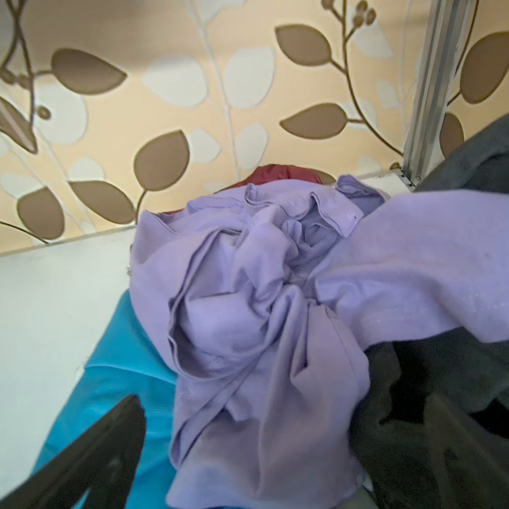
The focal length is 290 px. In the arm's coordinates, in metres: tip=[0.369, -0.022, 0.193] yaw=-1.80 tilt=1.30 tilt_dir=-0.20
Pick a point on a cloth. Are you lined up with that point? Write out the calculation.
Cloth: at (273, 281)
Where the gripper would land, going straight down: (294, 467)
Error right in the picture ≈ -0.012 m
Error up in the picture ≈ 0.107 m
Picture right, in the arm's axes = (cos(yaw), sin(yaw)) = (cos(-1.80), sin(-1.80)) = (-0.227, -0.974)
Picture up, in the arm's axes = (-sin(yaw), cos(yaw)) = (0.974, -0.227)
Move = error right * picture right + error up * picture up = -0.012 * (-0.227, -0.974) + 0.107 * (0.974, -0.227) = (0.107, -0.013) m
Target = tip + move = (0.369, -0.022) + (0.107, -0.013) = (0.476, -0.035) m
Length of the move = sqrt(0.107^2 + (-0.013)^2) = 0.108 m
Lined up (within 0.02 m)? 0.108 >= 0.02, so no
